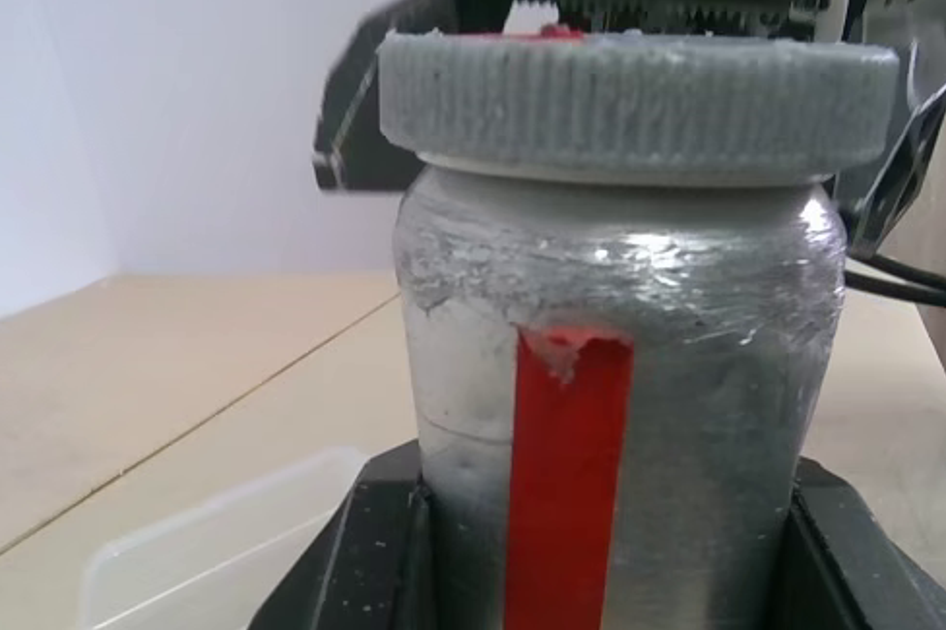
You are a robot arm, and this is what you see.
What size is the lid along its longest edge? around 4.3 cm
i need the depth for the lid It's about 5.8 cm away.
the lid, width Close to 1.1 cm.
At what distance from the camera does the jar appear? Approximately 6.7 cm.
